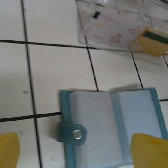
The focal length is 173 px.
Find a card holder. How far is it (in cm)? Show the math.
Position in the image: (113, 127)
Edges: (102, 92), (119, 166)
Size in pixels = sqrt((119 - 102)^2 + (166 - 92)^2) = 76 px
Physical size: about 10.0 cm
Distance = focal length * physical size / size in pixels = 173 * 10.0 / 76 = 22.8 cm
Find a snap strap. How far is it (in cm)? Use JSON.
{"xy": [73, 134], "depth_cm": 18.7}
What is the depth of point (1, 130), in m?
0.182
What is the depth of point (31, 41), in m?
0.238
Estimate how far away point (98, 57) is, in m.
0.285
